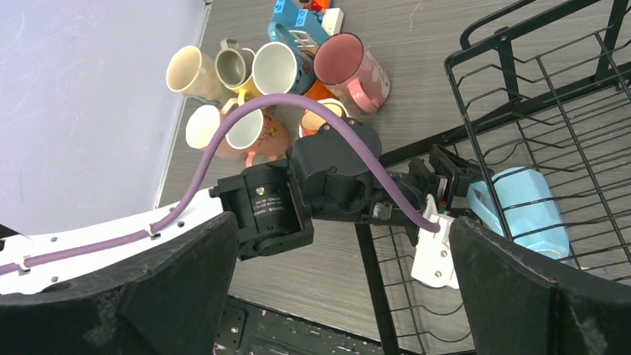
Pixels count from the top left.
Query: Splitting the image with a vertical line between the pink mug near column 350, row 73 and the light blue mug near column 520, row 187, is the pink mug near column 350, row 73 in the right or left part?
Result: Left.
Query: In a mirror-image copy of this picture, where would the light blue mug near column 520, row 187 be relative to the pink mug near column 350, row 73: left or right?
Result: Left.
